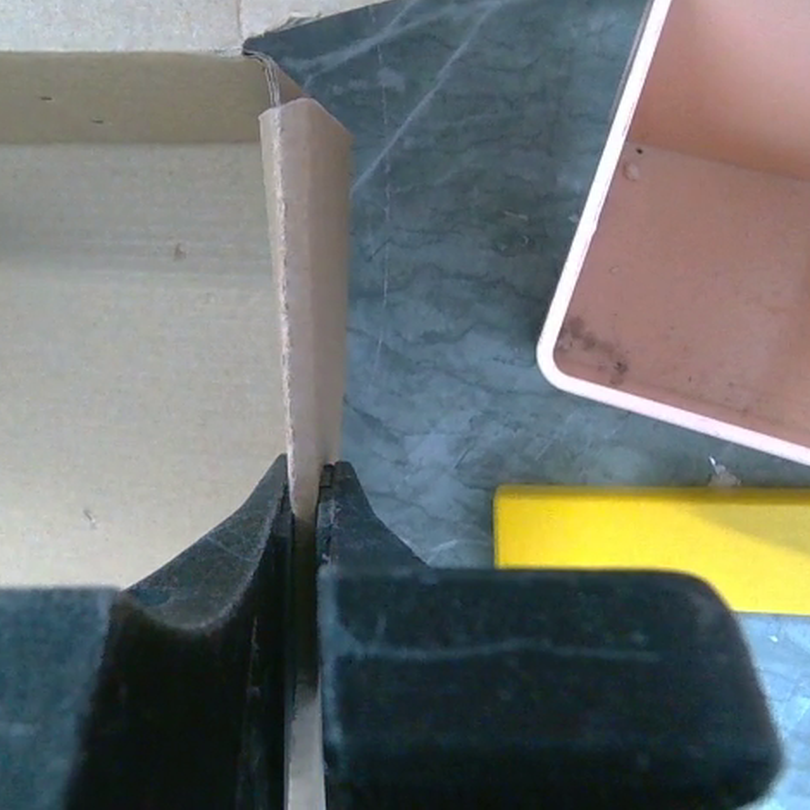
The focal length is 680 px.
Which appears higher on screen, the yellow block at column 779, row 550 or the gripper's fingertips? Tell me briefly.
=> The gripper's fingertips are higher in the image.
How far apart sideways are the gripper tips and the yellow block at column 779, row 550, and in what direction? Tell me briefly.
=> 10.9cm right or so.
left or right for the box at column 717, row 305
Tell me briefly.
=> I'd say right.
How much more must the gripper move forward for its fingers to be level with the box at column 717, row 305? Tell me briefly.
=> 4.4cm.
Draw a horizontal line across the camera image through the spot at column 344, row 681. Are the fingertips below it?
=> No.
